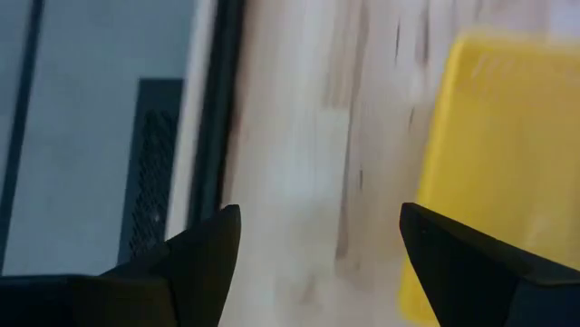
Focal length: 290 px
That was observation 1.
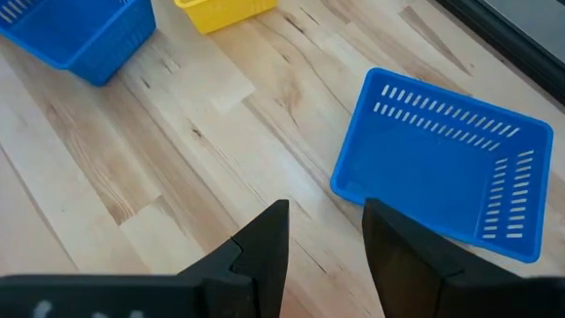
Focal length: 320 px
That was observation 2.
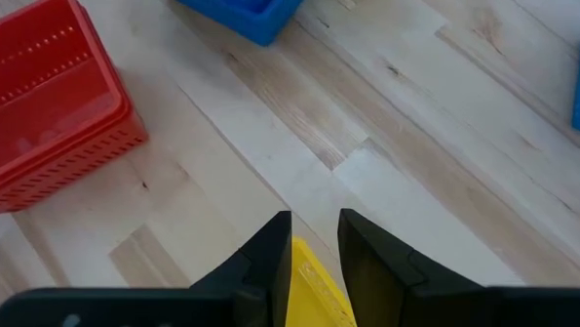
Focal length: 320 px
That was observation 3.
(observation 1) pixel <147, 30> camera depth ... 123.3 cm
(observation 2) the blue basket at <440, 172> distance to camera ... 28.3 cm
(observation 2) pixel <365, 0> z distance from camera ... 35.6 cm
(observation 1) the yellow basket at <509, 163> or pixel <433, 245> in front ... pixel <433, 245>
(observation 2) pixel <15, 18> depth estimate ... 35.0 cm
